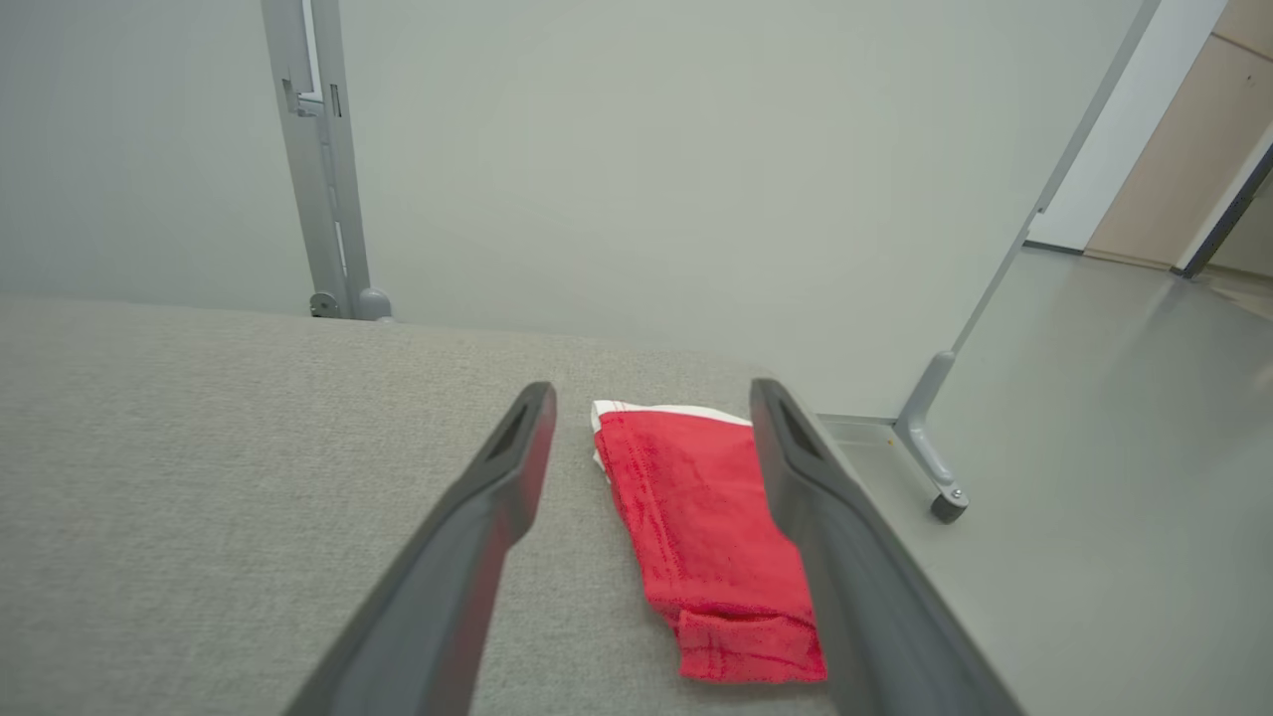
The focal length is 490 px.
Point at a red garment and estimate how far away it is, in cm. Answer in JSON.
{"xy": [722, 573], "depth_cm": 21.5}
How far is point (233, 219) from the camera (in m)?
0.573
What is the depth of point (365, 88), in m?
0.525
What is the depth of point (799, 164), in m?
0.621
